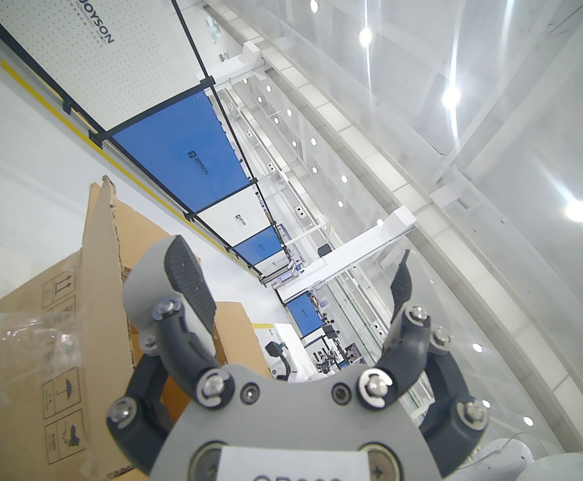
Q1. How far is pixel (x=492, y=181) away from pixel (x=177, y=230)?
a) 27.9 feet
b) 60.0 feet
A1. a) 27.9 feet

Q2. Please verify whether the lens is less than 6 feet from pixel (x=177, y=230).
a) No
b) Yes
A2. a) No

Q3. How much is the distance from pixel (x=232, y=263) to pixel (x=224, y=118)?
a) 17.3 feet
b) 9.4 feet
A3. b) 9.4 feet

